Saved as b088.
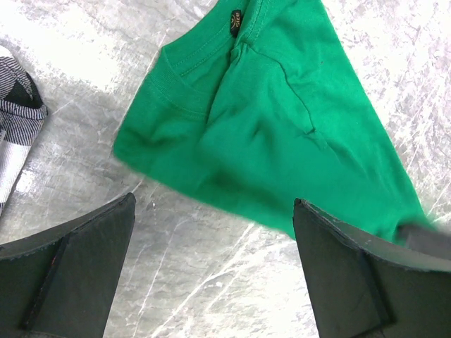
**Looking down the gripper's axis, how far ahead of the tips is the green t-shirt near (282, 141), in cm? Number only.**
12

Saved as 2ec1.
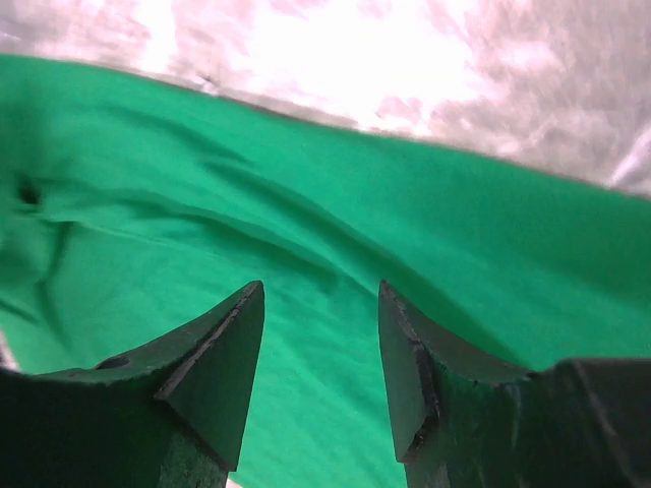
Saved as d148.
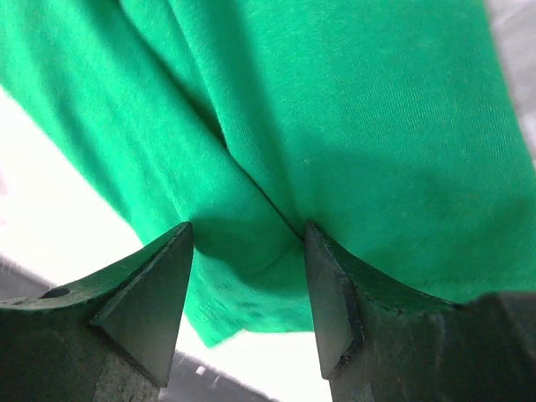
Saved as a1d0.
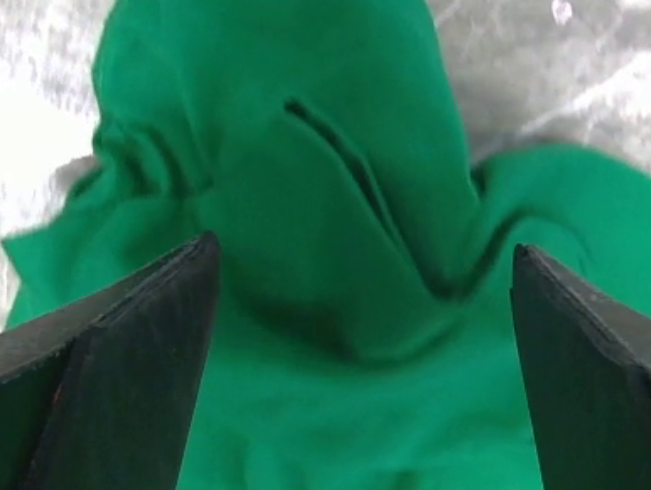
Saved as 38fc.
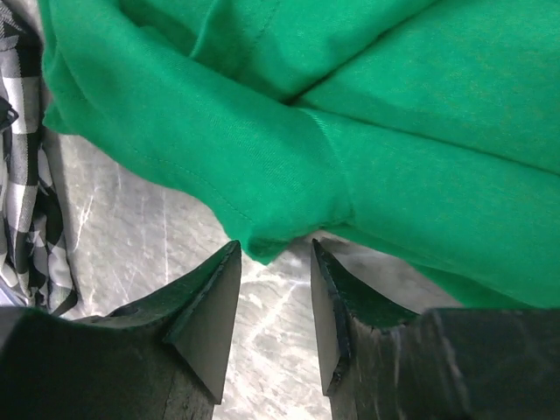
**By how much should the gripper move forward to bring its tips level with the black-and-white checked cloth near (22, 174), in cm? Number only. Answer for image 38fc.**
10

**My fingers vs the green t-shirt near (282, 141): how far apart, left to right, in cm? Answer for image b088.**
right: 6

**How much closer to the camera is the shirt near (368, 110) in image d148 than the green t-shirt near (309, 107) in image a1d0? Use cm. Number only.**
4

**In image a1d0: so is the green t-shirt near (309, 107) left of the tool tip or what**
yep

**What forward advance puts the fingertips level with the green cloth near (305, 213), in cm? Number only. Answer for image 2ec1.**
7

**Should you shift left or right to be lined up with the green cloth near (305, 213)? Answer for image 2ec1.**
left

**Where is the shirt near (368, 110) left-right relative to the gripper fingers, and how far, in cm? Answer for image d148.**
right: 4

